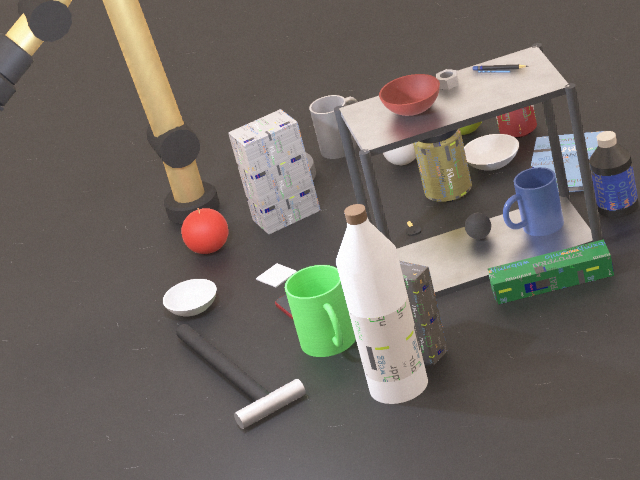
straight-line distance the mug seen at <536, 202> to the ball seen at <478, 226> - 0.1 m
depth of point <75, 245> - 3.6 m
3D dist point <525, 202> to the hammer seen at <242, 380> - 0.5 m
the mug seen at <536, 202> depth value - 3.2 m
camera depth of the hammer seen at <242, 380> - 3.1 m
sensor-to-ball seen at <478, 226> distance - 3.3 m
